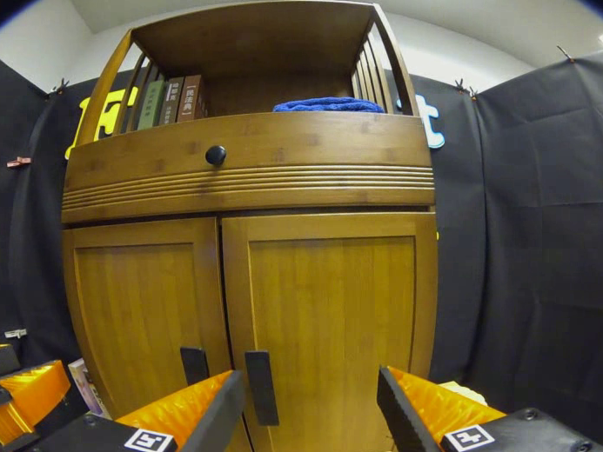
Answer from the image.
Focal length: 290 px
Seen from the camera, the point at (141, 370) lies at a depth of 30 centimetres.
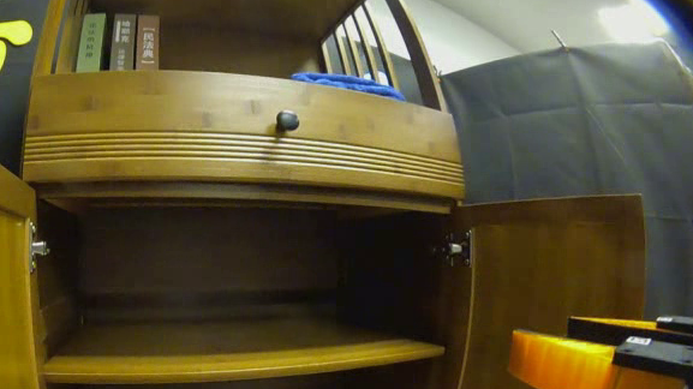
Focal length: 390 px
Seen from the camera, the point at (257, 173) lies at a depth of 42 centimetres.
